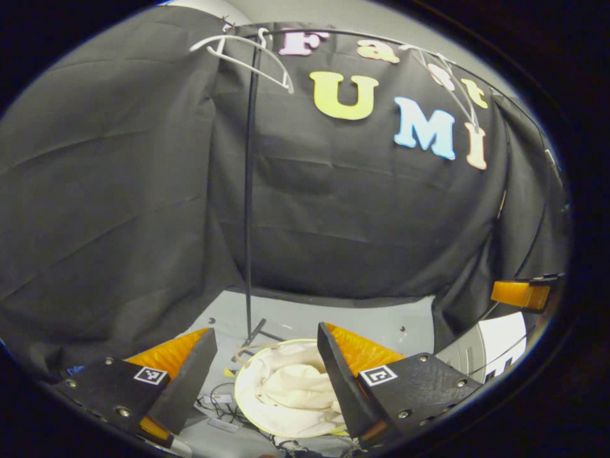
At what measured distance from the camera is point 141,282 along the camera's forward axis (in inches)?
26.12

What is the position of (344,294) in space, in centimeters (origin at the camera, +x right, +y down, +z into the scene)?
(25.0, 44.0, 114.6)

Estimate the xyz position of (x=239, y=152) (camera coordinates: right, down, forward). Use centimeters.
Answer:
(-29.0, -40.3, 84.4)

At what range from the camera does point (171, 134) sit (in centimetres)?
64.7

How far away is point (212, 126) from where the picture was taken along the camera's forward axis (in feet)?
2.613

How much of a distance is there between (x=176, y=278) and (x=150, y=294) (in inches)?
7.04

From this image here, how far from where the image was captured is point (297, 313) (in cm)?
102.7

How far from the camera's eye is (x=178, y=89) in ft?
1.873

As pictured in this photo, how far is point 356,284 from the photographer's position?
43.35 inches

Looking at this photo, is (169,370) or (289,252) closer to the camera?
(169,370)

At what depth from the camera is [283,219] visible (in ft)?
3.122

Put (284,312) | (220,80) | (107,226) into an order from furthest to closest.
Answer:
1. (284,312)
2. (220,80)
3. (107,226)

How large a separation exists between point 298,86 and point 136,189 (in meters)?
0.868

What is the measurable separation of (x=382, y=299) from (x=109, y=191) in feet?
4.992

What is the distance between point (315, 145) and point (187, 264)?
2.994ft

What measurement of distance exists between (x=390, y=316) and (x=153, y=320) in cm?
132.3

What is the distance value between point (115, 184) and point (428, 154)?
4.336ft

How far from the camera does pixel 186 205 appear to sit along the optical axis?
2.756ft

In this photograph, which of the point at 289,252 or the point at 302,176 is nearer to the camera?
the point at 302,176

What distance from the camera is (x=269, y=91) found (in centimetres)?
71.5

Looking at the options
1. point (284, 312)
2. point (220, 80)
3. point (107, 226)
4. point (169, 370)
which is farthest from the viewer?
point (284, 312)

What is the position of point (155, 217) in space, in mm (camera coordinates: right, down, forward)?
(-629, -58, 696)
